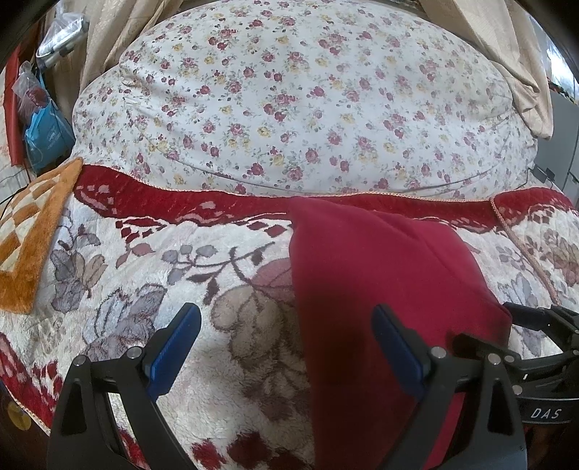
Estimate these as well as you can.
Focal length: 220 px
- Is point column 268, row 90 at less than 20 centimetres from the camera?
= No
